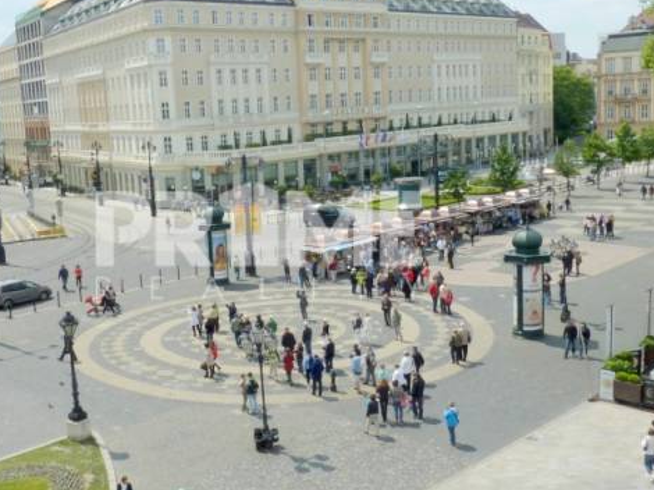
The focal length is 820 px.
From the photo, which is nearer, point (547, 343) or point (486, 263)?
point (547, 343)

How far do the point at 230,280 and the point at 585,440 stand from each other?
73.3 feet

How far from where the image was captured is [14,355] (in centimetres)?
2846

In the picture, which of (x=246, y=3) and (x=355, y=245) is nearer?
(x=355, y=245)

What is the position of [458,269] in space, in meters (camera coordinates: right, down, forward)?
(6.41, 1.19, 41.03)

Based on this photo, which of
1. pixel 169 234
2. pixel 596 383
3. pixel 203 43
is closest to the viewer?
pixel 596 383

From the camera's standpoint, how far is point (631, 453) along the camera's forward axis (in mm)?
19469

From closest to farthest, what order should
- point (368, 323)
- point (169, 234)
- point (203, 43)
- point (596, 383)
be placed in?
1. point (596, 383)
2. point (368, 323)
3. point (169, 234)
4. point (203, 43)

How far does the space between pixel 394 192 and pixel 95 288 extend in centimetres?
3913

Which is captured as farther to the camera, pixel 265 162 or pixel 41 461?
pixel 265 162

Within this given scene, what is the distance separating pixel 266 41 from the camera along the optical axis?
257 feet

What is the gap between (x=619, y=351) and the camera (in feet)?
87.7

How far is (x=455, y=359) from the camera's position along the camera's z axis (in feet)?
86.8

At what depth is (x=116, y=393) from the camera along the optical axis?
24.2 metres

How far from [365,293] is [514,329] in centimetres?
817

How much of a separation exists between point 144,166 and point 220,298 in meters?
41.5

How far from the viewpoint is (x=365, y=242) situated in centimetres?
4174

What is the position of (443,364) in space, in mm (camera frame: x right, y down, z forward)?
(3648, 3767, 26417)

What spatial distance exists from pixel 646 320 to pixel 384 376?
13094mm

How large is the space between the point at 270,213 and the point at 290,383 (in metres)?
39.2

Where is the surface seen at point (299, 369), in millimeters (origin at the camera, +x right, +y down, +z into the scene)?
(-893, 4011, 26476)

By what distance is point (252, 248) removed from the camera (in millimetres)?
42699

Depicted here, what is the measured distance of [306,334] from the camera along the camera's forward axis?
26.1 m
